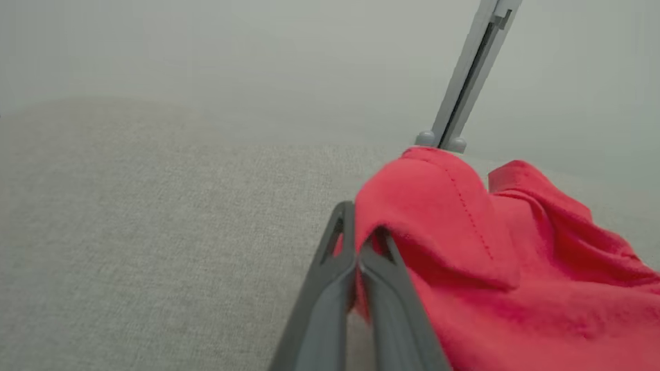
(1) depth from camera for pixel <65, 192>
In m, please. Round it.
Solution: 0.27 m
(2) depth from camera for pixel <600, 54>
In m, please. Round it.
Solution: 0.60 m
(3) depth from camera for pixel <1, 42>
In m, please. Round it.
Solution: 0.71 m
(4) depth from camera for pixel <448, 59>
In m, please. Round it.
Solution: 0.65 m
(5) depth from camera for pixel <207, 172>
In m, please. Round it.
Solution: 0.30 m
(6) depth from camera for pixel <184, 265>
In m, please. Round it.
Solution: 0.22 m
